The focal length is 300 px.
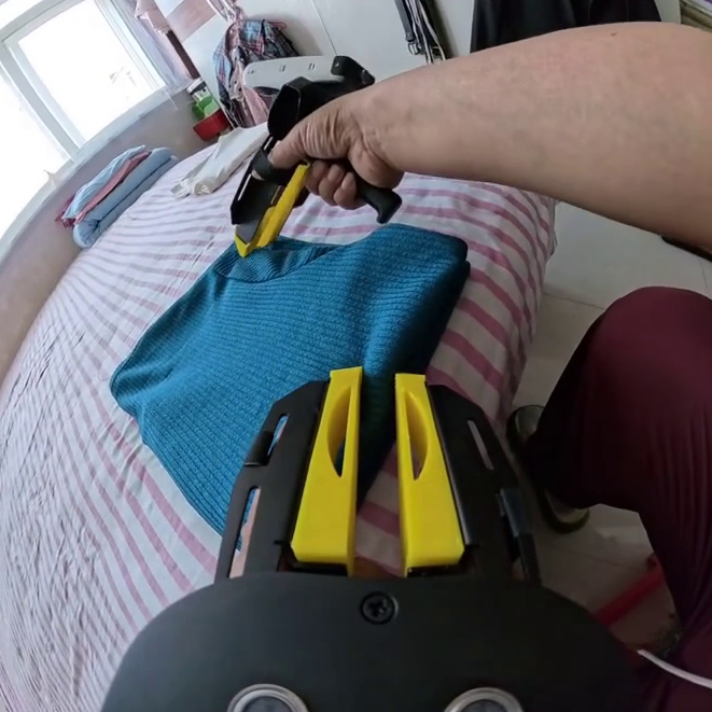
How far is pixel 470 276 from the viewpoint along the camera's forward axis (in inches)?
11.22

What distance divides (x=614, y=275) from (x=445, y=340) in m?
1.166

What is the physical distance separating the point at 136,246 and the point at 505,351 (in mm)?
1048

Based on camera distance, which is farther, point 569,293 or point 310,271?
point 569,293

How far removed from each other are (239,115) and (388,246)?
2037 millimetres

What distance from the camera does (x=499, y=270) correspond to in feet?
0.964

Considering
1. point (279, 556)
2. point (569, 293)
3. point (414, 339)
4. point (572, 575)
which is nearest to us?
point (279, 556)

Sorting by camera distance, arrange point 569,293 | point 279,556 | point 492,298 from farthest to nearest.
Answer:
point 569,293 → point 492,298 → point 279,556

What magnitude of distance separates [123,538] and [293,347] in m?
0.333

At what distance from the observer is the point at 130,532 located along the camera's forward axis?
26.6cm

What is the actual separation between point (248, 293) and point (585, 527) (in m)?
0.914

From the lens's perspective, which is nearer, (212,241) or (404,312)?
(404,312)

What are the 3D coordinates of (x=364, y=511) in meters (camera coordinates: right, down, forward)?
(0.006, 0.114, 0.205)

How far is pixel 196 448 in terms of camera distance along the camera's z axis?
0.231 m

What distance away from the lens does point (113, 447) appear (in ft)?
1.134

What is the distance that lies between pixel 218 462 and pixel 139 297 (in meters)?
0.549

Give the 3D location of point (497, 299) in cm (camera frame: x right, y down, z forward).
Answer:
(14.2, -5.8, 28.4)

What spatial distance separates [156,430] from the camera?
0.260 metres

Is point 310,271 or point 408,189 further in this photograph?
point 408,189

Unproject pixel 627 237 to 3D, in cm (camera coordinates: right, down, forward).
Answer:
(119.0, -54.7, 94.7)

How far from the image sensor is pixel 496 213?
0.325 m

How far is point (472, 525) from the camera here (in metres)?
0.063

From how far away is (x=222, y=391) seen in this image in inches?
10.25
